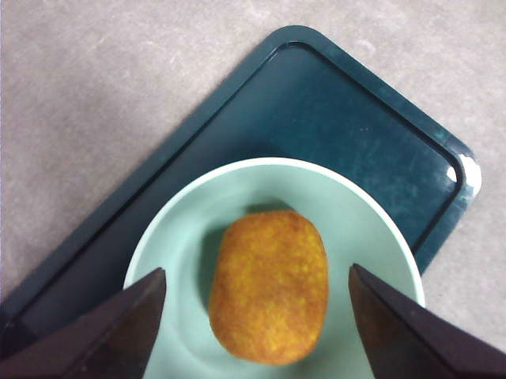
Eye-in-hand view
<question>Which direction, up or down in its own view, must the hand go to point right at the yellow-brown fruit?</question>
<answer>down</answer>
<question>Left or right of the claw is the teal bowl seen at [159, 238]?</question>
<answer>left</answer>
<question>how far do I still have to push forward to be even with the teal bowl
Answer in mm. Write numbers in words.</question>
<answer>thirty-two millimetres</answer>
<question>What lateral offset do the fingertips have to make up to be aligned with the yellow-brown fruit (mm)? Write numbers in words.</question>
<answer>three millimetres to the right</answer>
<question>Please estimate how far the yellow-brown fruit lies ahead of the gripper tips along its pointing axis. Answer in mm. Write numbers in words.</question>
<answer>twenty-six millimetres</answer>
